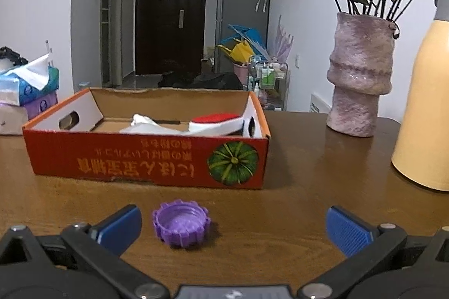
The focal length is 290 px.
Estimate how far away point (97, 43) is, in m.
3.031
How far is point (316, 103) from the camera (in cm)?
147.1
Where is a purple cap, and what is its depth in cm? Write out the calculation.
Position in the image: (181, 224)
Endpoints: (155, 230), (208, 216)
Span in pixels = √((208 − 155)² + (230 − 216)²) = 55 px
Real span ≈ 5.2 cm
Depth = focal length × real span / span in pixels = 290 × 5.2 / 55 = 27.4 cm
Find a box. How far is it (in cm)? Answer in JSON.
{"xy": [75, 139], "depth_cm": 31.1}
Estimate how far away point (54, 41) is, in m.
2.290
